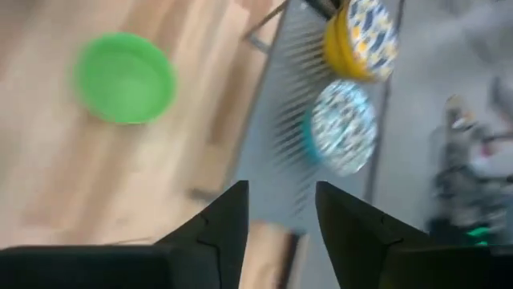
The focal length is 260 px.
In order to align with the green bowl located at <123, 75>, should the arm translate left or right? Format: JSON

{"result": "left"}

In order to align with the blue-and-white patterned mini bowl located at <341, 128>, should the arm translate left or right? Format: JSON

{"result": "right"}

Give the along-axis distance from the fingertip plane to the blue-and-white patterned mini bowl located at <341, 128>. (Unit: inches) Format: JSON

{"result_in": 11.3}

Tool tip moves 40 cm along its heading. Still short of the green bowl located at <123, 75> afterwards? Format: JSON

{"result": false}

